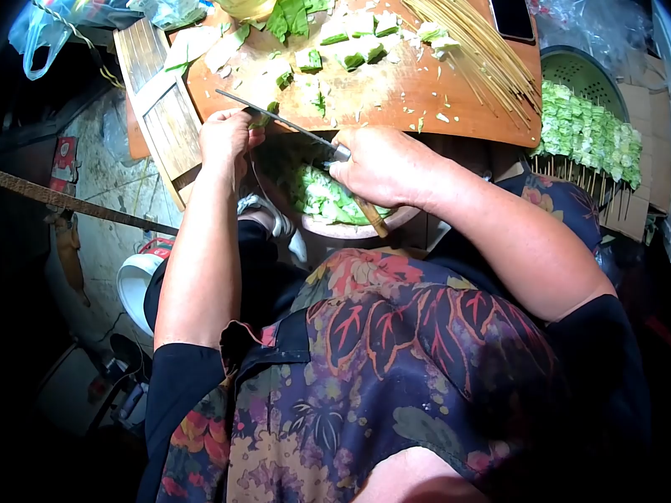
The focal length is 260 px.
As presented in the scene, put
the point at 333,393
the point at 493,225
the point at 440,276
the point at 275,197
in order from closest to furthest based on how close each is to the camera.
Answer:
1. the point at 333,393
2. the point at 493,225
3. the point at 440,276
4. the point at 275,197

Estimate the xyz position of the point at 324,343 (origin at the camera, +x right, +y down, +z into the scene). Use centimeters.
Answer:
(-0.8, 6.5, 17.5)

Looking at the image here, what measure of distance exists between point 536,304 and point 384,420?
0.555ft

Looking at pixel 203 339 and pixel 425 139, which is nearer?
pixel 203 339

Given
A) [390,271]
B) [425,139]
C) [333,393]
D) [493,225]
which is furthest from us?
[425,139]

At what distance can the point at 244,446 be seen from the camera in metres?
0.13

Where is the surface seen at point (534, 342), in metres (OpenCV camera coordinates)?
(0.147, 0.070, 0.141)

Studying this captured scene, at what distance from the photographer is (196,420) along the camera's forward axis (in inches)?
5.33

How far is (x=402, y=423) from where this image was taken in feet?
0.43

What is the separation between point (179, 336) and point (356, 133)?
0.809 feet

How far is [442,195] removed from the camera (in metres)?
0.19

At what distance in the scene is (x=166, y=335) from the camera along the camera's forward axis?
0.19 meters

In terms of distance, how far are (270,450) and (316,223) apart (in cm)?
43.9

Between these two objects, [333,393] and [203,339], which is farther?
[203,339]

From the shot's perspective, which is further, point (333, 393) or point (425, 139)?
point (425, 139)

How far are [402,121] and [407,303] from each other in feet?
0.89

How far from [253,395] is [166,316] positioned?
0.353ft

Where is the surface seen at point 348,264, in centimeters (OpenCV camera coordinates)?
(1.4, 1.5, 29.2)

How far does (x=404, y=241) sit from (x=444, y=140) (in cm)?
32.6

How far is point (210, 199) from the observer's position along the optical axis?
247mm

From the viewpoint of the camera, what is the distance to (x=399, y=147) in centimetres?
20.6

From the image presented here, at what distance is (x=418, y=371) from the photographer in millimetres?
125

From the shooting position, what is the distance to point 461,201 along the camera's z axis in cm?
18.3
